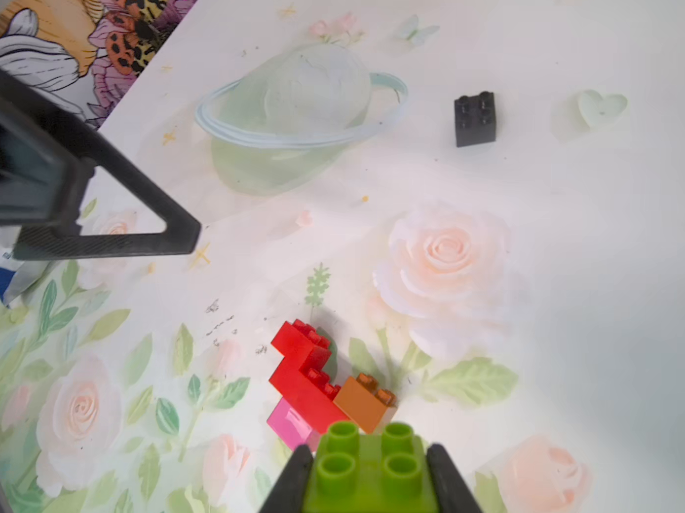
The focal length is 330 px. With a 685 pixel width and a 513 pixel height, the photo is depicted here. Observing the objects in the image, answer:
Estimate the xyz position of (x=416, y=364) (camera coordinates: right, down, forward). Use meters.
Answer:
(0.054, 0.073, 0.233)

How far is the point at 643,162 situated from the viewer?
0.734 feet

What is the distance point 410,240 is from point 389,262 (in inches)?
0.95

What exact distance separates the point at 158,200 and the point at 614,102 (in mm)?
323

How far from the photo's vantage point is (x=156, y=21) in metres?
0.565

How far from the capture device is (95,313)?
0.377m

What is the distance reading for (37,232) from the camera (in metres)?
0.165

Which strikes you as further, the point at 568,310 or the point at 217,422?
the point at 217,422

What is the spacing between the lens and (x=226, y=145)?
401 millimetres

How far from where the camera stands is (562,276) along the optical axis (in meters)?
0.218

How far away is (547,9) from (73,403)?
574mm

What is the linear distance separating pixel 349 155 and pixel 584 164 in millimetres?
198

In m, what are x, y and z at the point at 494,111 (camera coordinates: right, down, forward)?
(0.124, -0.109, 0.263)

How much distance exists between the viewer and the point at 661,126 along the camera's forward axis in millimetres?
228

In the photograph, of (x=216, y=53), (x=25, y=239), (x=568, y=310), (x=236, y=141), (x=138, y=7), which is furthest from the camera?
(x=138, y=7)

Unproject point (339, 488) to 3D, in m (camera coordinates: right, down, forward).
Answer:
(0.000, 0.052, 0.078)

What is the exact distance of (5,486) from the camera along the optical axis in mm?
335

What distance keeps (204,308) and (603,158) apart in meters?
0.356

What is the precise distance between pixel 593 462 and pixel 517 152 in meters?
0.209

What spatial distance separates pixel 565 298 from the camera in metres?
0.212

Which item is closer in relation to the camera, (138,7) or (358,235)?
(358,235)

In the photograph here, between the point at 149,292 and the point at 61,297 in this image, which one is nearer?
the point at 149,292

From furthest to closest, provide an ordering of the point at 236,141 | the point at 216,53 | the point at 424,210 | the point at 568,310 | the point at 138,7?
1. the point at 138,7
2. the point at 216,53
3. the point at 236,141
4. the point at 424,210
5. the point at 568,310
